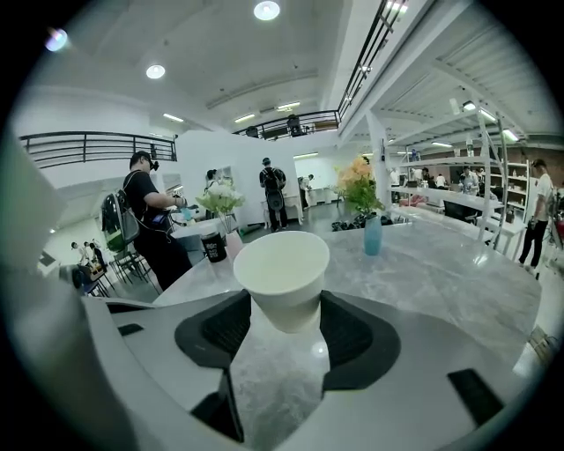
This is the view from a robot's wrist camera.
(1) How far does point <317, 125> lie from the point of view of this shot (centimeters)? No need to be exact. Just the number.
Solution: 422
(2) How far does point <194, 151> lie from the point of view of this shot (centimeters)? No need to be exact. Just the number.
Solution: 322
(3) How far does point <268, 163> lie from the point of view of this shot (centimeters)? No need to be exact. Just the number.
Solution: 285
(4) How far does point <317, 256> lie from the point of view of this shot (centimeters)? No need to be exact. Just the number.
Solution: 9
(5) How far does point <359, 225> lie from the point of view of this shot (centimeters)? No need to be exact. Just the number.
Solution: 221
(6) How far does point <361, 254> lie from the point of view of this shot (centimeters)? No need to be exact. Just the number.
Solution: 40
